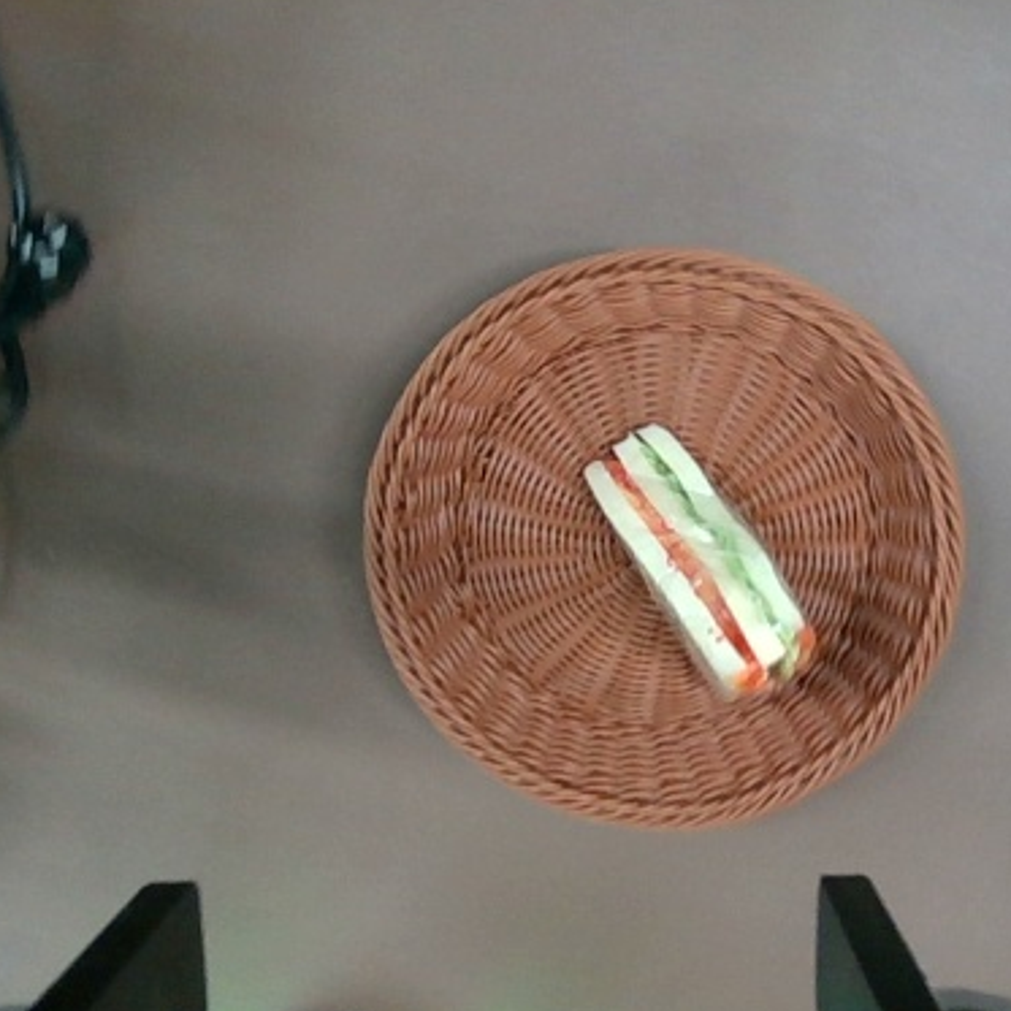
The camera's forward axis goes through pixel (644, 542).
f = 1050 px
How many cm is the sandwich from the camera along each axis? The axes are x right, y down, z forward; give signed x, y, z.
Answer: (2.7, 0.9, 47.6)
